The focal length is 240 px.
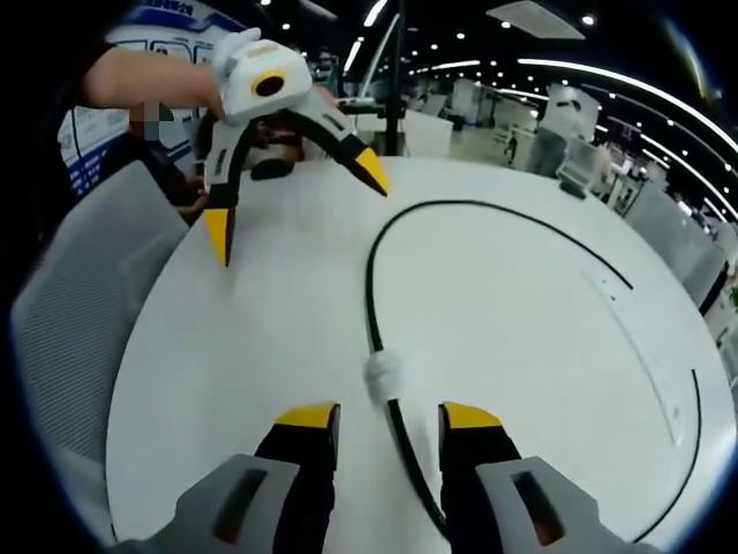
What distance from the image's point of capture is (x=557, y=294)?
22.7 cm

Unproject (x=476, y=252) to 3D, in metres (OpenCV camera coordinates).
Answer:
(0.117, -0.041, 0.273)

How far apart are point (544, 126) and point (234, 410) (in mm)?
4211

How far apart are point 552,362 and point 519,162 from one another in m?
4.336

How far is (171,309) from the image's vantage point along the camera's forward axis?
18.8cm

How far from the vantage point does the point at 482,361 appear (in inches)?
6.73

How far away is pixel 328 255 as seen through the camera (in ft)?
0.838

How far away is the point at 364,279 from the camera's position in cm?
23.1

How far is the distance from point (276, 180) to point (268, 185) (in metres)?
0.026

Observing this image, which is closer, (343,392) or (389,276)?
(343,392)

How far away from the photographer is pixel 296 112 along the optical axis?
0.172 meters

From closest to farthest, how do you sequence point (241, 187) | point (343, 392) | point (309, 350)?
1. point (343, 392)
2. point (309, 350)
3. point (241, 187)

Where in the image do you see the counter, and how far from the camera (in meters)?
(519, 335), 0.189 meters

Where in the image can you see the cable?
(369, 279)

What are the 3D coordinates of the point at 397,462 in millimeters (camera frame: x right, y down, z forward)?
(11, 105, 119)

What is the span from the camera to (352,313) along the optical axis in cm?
20.2

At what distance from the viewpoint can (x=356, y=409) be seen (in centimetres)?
14.4

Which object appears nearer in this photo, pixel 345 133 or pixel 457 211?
pixel 345 133

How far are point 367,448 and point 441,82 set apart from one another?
564.7cm
